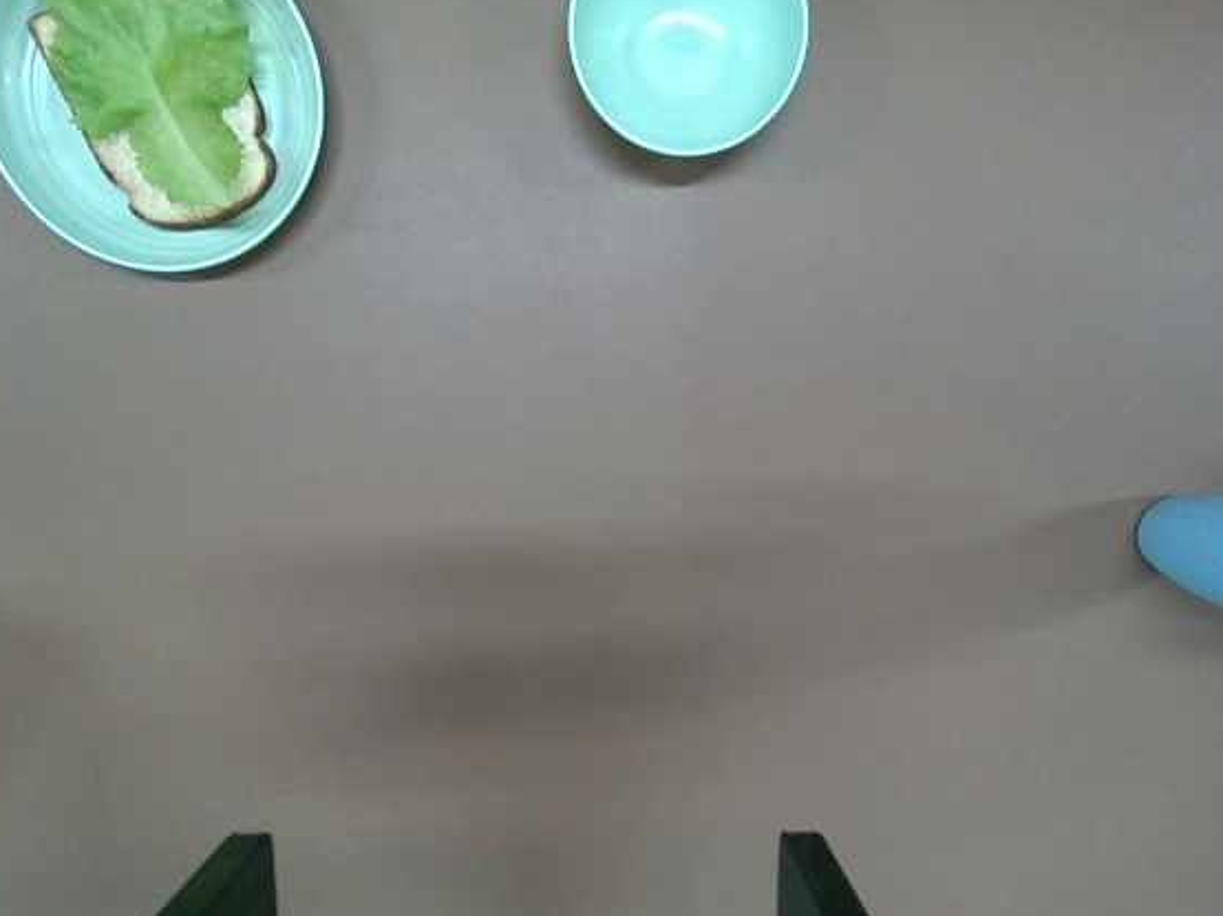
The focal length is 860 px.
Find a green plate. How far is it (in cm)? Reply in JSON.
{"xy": [43, 155], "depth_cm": 51.4}
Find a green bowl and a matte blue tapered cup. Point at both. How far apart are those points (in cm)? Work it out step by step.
Green bowl: pixel (687, 71), depth ≈ 52.3 cm
Matte blue tapered cup: pixel (1210, 541), depth ≈ 53.1 cm
Offset across the image ≈ 43.8 cm
Depth offset = 53.1 − 52.3 = 0.8 cm
Distance = √(offset across the image² + depth offset²) = √(43.8² + 0.8²) = 43.8 cm
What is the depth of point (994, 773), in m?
0.639
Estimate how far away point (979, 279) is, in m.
0.566
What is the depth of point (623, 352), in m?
0.564
